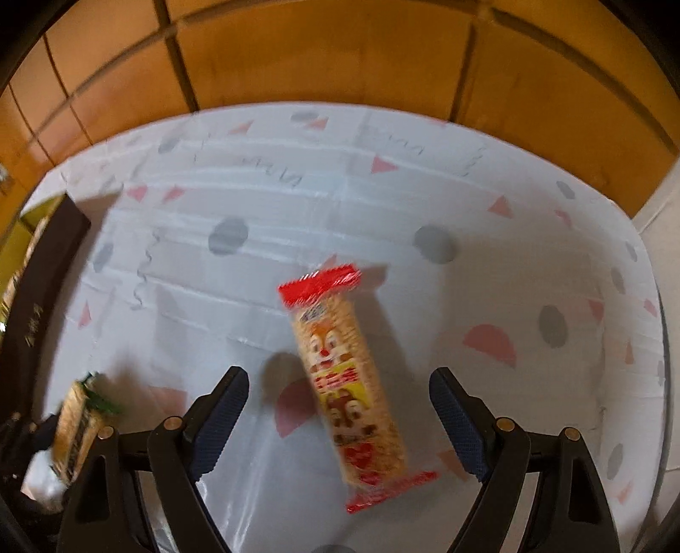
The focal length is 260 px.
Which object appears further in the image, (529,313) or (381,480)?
(529,313)

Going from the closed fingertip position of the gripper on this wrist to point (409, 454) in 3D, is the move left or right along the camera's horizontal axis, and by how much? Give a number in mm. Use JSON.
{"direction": "right", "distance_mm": 35}

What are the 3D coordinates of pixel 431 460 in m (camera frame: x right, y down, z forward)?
(0.048, 0.084, 0.110)

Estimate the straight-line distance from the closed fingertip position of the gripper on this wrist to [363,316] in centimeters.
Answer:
3.2

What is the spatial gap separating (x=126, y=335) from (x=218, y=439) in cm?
12.3

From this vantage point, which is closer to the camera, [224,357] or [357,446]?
[357,446]

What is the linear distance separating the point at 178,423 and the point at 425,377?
4.58 inches

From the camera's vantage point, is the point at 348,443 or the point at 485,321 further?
the point at 485,321

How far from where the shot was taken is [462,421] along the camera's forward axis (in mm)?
76

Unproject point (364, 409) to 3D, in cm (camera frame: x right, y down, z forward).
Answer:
(1.1, 4.6, 10.0)

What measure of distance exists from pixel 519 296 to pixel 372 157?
160mm

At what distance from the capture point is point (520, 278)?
0.497 ft

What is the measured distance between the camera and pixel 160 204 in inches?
7.35

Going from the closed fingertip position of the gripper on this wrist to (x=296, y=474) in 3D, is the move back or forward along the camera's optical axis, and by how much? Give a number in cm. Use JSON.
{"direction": "back", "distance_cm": 2.1}

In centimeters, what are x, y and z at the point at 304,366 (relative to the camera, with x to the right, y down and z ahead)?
(-1.7, 3.6, 13.2)

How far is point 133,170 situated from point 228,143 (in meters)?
0.135

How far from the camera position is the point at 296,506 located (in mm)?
100

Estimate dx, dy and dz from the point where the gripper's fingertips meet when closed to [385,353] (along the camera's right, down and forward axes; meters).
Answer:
(0.024, -0.007, 0.005)

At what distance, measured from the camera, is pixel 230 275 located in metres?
0.155

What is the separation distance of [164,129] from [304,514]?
45.2 centimetres

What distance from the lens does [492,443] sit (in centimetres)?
6.1

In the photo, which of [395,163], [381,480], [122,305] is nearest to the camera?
[381,480]

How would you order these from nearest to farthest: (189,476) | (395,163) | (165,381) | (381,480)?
(189,476) < (381,480) < (165,381) < (395,163)

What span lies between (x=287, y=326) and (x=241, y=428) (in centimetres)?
6.2

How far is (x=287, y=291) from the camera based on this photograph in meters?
0.137

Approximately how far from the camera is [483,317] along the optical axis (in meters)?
0.141

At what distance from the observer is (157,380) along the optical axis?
12.6cm
